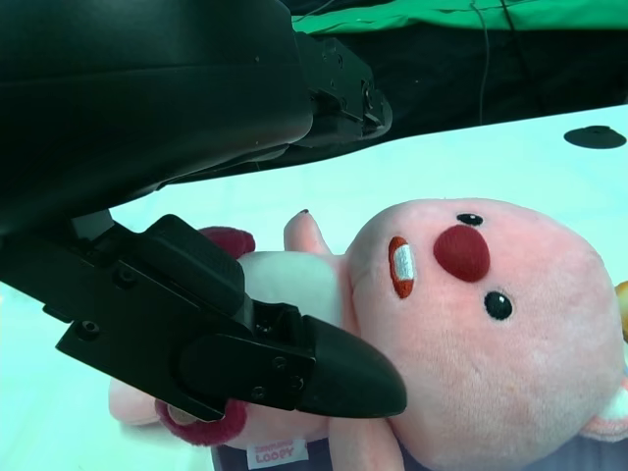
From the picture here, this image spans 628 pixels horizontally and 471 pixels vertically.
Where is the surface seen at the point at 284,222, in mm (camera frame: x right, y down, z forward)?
(-34, -13, 374)

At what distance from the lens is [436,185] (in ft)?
1.296

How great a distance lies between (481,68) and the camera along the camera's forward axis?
0.690 m

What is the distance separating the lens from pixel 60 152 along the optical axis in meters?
0.055

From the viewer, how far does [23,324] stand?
0.295 m

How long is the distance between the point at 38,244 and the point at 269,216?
319 millimetres

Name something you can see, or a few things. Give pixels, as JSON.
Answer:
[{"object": "doll", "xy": [462, 325]}]

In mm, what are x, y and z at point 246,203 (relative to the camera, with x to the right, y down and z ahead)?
(-76, -34, 410)

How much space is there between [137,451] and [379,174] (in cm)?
33.3

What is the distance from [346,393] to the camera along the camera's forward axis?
0.093 m

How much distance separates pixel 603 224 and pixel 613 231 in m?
0.010

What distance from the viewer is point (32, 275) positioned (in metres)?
0.069

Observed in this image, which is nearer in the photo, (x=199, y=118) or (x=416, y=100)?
(x=199, y=118)

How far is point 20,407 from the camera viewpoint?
236 mm

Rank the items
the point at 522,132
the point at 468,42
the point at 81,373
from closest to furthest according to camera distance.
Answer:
the point at 81,373 → the point at 522,132 → the point at 468,42

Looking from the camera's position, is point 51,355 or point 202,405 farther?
point 51,355

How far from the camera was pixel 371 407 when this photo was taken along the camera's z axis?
0.318 feet

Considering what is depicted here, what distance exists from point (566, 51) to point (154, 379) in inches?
32.75
